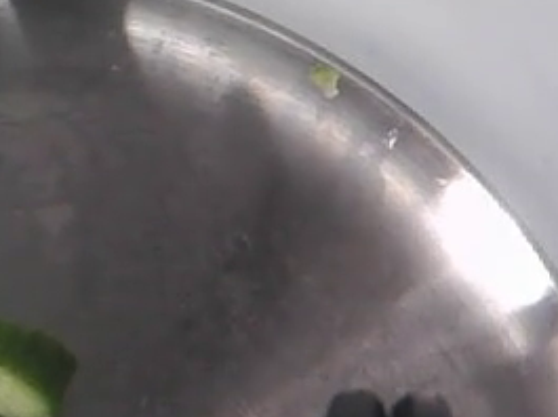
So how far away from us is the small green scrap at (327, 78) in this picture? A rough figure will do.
27 centimeters
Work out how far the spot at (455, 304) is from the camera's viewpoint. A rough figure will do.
26 centimeters
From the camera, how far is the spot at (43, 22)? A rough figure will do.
26 centimeters
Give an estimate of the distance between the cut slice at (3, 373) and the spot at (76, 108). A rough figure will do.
8 centimeters
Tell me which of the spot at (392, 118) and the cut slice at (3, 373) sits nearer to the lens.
the cut slice at (3, 373)
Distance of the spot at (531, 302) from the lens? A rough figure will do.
26 centimeters
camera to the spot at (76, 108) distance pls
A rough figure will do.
26 centimeters
